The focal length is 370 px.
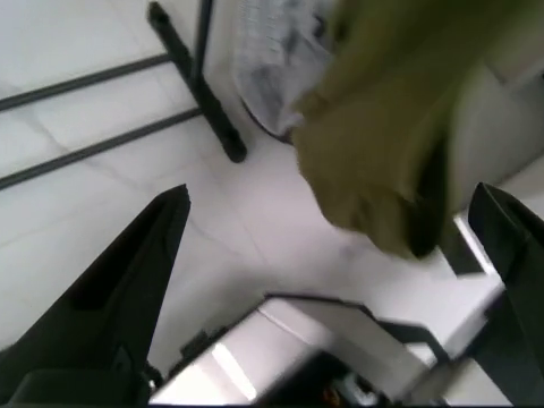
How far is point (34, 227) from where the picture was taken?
2.225 ft

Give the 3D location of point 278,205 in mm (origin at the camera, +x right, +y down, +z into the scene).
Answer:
(17, 4, 816)

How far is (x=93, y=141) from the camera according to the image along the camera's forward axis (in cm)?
74.8

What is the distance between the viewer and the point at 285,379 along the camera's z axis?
1.586ft

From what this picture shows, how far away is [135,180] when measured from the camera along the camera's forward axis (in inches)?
29.41

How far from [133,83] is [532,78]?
3.740 feet

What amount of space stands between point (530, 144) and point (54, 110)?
48.87 inches

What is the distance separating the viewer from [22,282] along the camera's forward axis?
0.650m

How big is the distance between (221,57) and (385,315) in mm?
711

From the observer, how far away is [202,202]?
77.3cm

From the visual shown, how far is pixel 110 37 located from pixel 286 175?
0.483 m

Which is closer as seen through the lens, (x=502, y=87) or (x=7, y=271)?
(x=7, y=271)

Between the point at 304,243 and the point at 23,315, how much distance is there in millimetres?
526

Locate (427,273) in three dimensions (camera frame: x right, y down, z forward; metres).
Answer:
(0.382, 0.171, 0.860)

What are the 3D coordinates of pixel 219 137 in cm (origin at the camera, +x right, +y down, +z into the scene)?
(-11.1, -14.4, 80.5)

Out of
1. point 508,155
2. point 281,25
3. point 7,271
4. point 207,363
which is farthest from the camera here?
point 508,155

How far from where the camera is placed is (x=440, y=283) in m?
0.866

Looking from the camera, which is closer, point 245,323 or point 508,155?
point 245,323

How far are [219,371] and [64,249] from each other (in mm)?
395

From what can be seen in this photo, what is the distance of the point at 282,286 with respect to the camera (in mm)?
765

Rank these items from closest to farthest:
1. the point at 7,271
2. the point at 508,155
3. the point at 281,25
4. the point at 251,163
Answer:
the point at 281,25
the point at 7,271
the point at 251,163
the point at 508,155

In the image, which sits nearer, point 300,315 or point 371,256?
point 300,315

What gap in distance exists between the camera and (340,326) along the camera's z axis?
511 mm
